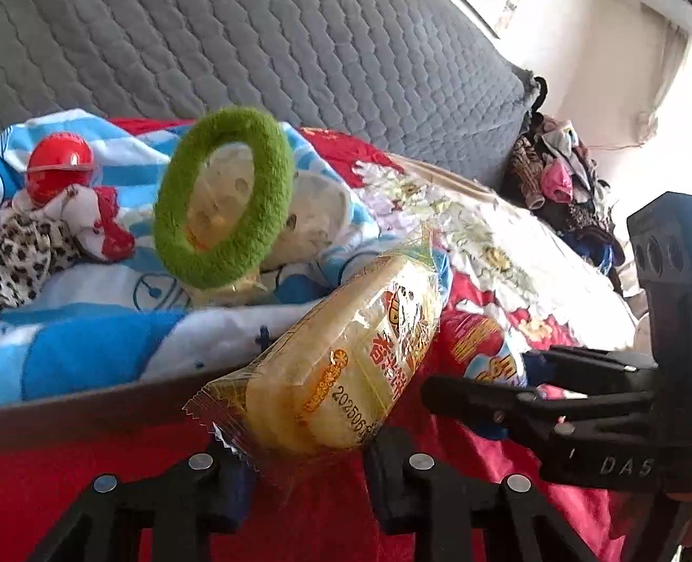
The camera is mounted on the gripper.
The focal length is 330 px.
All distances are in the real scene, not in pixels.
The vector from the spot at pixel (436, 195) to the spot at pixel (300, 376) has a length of 0.401 meters.
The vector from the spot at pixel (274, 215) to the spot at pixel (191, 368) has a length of 0.063 meters.
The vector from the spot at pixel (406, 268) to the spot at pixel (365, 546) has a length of 0.107 meters.
